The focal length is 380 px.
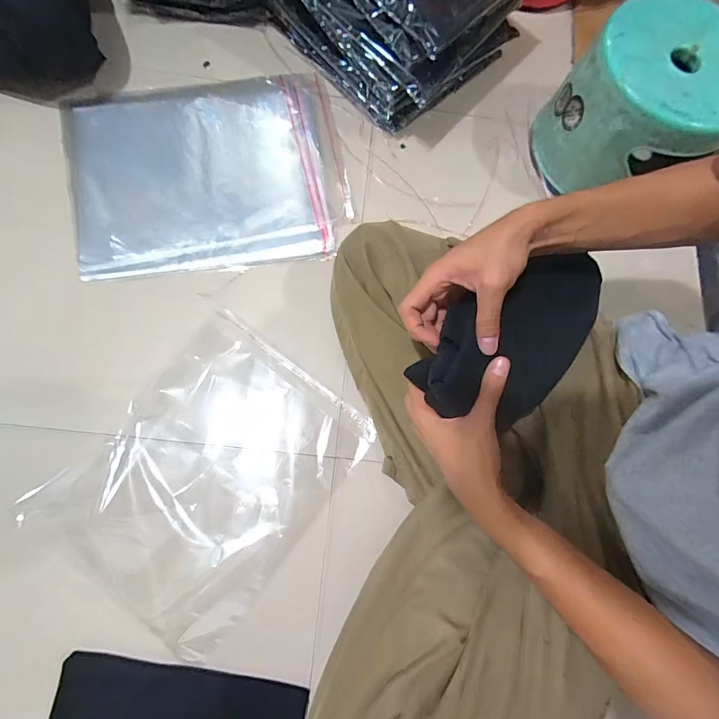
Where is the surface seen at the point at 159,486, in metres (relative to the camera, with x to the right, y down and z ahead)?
(-0.263, 0.167, 0.500)

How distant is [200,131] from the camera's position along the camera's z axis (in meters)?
0.631

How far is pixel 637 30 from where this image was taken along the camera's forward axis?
49.5 cm

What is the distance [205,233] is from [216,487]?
0.375m

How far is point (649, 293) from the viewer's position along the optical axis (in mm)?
627

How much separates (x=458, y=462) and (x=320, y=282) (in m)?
0.358

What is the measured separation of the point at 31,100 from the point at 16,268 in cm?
29.5

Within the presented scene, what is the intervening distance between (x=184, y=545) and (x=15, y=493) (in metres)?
0.242

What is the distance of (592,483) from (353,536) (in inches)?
11.31

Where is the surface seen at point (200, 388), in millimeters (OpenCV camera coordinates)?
(-222, 40, 530)

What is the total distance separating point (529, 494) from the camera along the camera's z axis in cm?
41.4

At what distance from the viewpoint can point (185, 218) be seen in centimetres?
59.1

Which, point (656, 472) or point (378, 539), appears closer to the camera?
point (656, 472)

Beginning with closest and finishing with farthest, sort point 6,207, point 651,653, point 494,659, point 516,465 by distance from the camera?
point 651,653
point 494,659
point 516,465
point 6,207

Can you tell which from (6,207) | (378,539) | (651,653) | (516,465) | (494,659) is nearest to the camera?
(651,653)

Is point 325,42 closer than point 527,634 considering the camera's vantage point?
No

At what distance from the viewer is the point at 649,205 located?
1.142ft

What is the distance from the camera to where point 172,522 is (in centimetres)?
48.7

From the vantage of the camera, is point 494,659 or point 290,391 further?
point 290,391

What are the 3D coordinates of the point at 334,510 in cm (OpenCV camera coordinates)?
(-3.3, 20.1, 50.7)

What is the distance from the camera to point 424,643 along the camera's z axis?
1.078ft

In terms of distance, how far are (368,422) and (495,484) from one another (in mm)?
231

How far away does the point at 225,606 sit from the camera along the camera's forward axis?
1.548 ft
